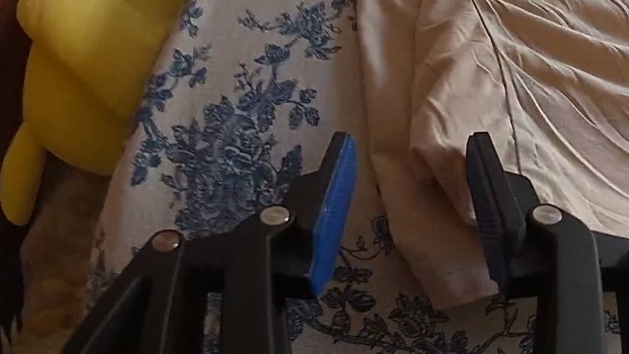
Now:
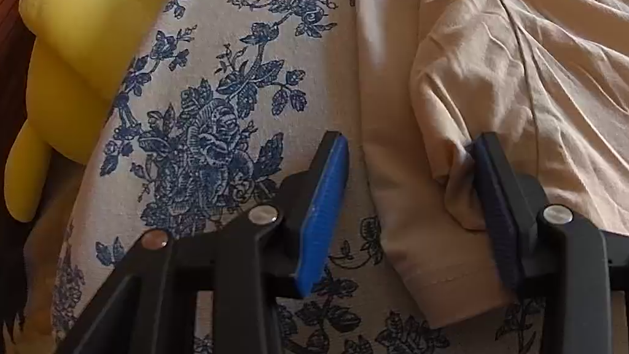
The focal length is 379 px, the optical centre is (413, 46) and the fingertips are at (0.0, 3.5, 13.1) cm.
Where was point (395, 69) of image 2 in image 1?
[396, 90]
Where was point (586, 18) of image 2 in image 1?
[560, 44]
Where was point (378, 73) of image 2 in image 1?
[381, 93]
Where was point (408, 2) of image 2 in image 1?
[404, 28]
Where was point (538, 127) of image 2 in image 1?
[517, 139]
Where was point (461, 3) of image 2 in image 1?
[451, 32]
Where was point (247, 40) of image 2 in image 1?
[261, 60]
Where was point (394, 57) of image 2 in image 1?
[394, 79]
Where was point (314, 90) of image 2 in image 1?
[326, 107]
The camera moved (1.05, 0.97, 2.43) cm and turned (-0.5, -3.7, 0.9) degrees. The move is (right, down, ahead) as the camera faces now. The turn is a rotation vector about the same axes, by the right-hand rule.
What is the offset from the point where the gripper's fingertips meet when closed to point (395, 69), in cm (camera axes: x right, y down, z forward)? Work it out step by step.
In image 1: (396, 90)
Lens distortion: small
Without the rotation = (396, 90) rotated by (0.5, 3.7, -0.9) degrees = (421, 87)
Disparity in x = 421 - 395 = 26 px
Pixels from centre = 421 - 413 = 8 px
Depth = (focal length * move right - pixels from centre * move ahead) / disparity = (379 * 1.05 - 8 * 2.43) / 26 = (397.95 - 19.44) / 26 = 378.51 / 26 = 14.6 cm
Right of the camera = (x - centre x) * depth / focal length = (395 - 413) * 14.6 / 379 = -0.7 cm
Down from the camera = (y - centre y) * depth / focal length = (69 - 46) * 14.6 / 379 = 0.9 cm
From the fingertips = (right, down, depth) - fingertips = (-0.7, 0.9, 14.6) - (0.0, 3.5, 13.1) = (-0.7, -2.6, 1.5) cm
Is that point where the fingertips would close? no
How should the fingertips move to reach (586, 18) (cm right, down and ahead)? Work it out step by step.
In image 1: (560, 44)
Lens distortion: too large to triangulate
Depth ≈ 16.5 cm
Right of the camera ≈ 8.1 cm
Down from the camera ≈ -1.3 cm
From the fingertips = (right, down, depth) - fingertips = (8.1, -1.3, 16.5) - (0.0, 3.5, 13.1) = (8.1, -4.8, 3.4) cm
Is that point where the fingertips would close? no
